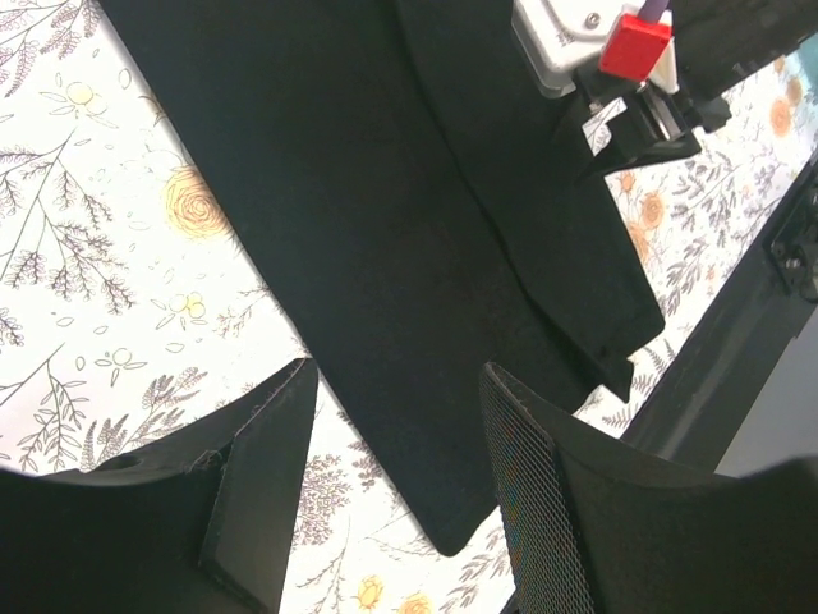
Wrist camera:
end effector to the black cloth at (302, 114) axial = 179 mm
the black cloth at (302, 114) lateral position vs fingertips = left by 53 mm
